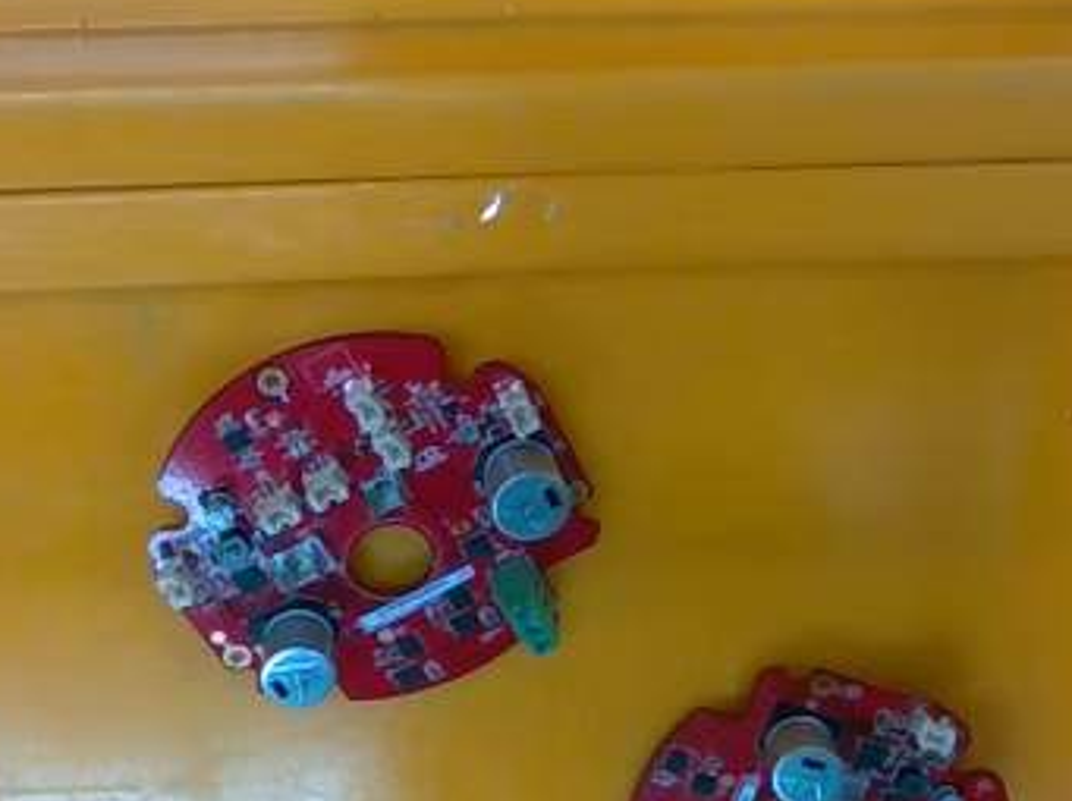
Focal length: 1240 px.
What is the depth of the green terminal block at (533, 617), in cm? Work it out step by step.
Physical size ~ 2.3 cm
Edge pixels: (505, 560), (551, 653)
Apparent size = sqrt((551 - 505)**2 + (653 - 560)**2) = 104 px
Distance from the camera = focal length * physical size / apparent size = 1240 * 2.3 / 104 = 27.4 cm
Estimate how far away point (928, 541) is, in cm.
28.2
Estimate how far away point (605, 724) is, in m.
0.296
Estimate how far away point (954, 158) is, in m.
0.188
